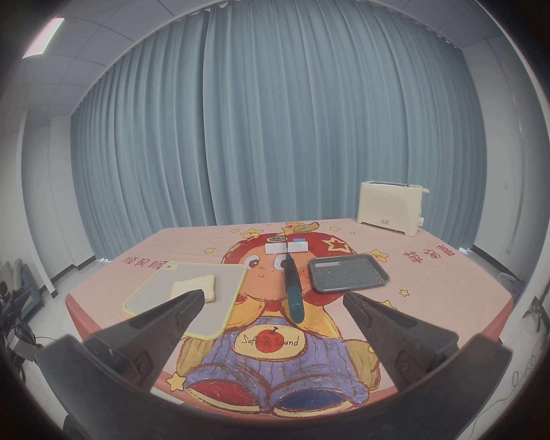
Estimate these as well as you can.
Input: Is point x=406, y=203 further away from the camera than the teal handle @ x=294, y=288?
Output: Yes
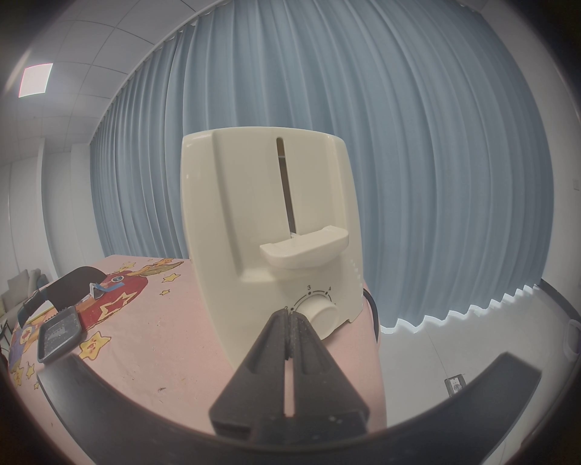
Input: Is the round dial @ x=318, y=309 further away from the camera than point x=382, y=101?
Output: No
